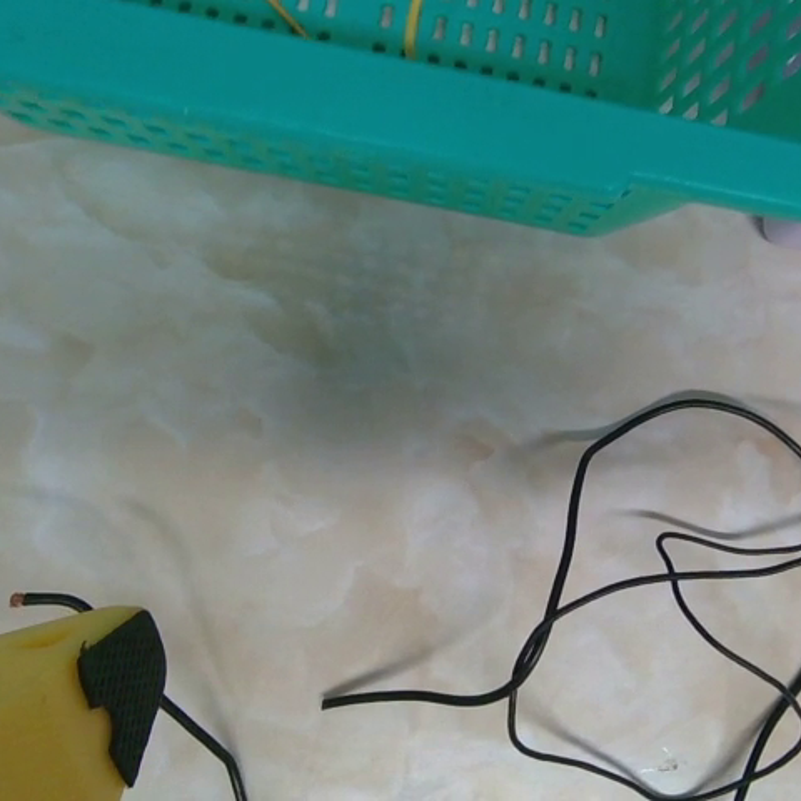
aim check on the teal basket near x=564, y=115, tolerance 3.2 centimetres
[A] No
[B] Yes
A
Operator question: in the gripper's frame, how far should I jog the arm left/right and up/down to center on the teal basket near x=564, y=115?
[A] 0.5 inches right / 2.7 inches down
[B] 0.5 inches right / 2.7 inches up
B
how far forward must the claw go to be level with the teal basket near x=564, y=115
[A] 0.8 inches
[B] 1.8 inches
B
